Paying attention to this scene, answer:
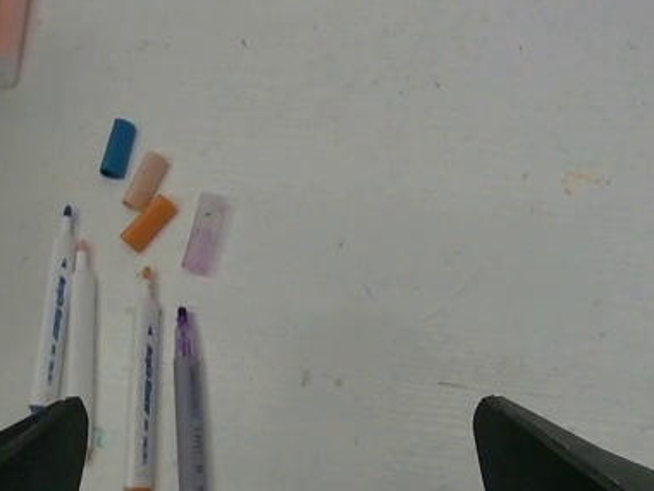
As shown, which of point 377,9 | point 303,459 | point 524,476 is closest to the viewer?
point 524,476

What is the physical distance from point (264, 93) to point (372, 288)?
0.12 m

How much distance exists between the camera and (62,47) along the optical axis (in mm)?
395

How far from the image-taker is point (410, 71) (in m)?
0.35

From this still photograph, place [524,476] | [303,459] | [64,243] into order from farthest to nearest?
[64,243] > [303,459] > [524,476]

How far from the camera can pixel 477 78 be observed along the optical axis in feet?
1.12

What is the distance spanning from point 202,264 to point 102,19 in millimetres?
172

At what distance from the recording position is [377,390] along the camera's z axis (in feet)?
0.97

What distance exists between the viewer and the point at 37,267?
1.141ft

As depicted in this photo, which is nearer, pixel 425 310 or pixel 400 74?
pixel 425 310

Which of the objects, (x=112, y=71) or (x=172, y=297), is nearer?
(x=172, y=297)

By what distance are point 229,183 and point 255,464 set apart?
13.9 cm

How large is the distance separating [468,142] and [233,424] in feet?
0.56

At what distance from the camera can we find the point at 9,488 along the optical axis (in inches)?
3.99

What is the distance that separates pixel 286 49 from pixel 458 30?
88 millimetres

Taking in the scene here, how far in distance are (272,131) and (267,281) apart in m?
0.08

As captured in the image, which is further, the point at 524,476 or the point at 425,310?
the point at 425,310

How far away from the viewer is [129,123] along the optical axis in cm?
36.2

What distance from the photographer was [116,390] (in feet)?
1.04

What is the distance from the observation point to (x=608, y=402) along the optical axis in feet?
0.91

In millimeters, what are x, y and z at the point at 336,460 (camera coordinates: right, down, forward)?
(4, 93, 288)

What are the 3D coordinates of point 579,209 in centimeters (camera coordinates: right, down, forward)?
(11.1, -1.5, 30.9)

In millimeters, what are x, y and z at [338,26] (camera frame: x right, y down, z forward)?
(5, -113, 366)
